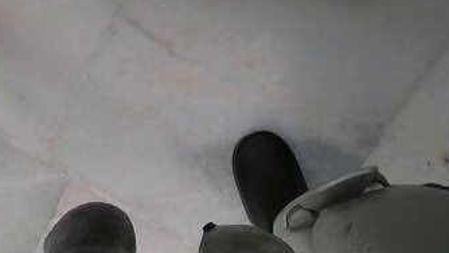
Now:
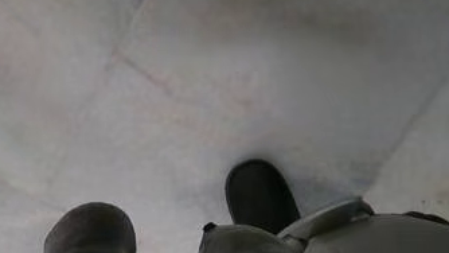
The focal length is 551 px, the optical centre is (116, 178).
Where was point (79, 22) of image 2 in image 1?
out of view
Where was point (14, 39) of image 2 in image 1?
out of view
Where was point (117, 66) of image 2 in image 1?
[120, 26]
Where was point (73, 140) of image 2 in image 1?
[75, 100]
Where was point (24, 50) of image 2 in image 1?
[28, 10]
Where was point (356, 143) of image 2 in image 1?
[360, 104]
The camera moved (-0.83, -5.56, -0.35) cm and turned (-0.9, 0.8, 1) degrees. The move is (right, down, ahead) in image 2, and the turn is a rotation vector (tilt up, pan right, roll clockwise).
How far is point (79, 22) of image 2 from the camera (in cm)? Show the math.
In image 1: out of view, so can't triangulate
Depth ≈ 63.1 cm
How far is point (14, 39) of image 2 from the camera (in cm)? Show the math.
In image 1: out of view, so can't triangulate
Depth ≈ 64.5 cm
